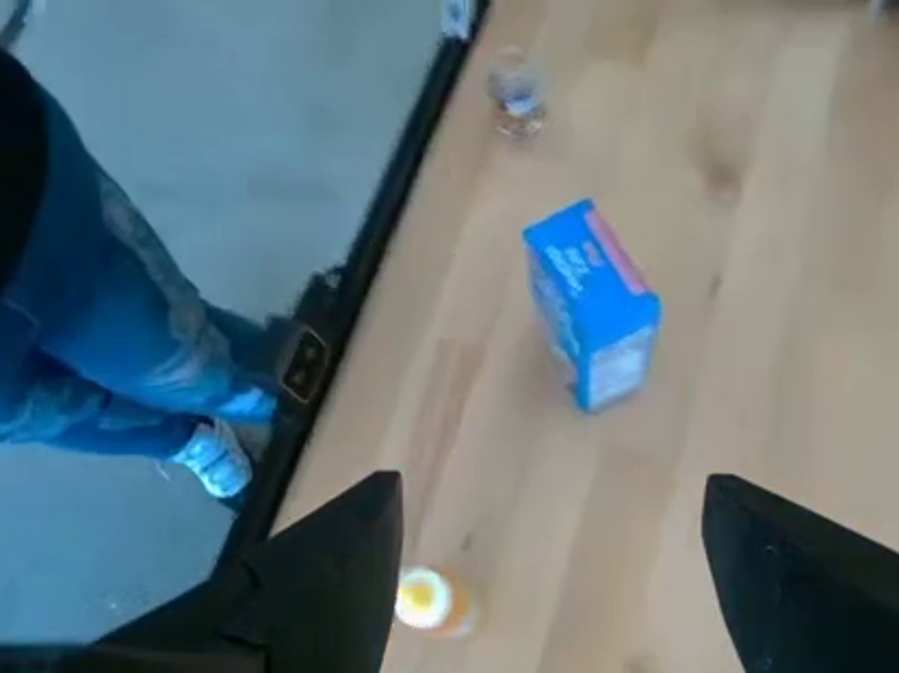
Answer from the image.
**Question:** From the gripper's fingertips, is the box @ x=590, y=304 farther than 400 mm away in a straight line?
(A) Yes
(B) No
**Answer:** B

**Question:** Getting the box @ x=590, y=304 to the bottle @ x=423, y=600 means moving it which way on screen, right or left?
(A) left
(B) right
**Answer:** A

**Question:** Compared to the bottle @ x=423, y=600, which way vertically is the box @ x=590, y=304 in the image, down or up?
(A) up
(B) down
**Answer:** A

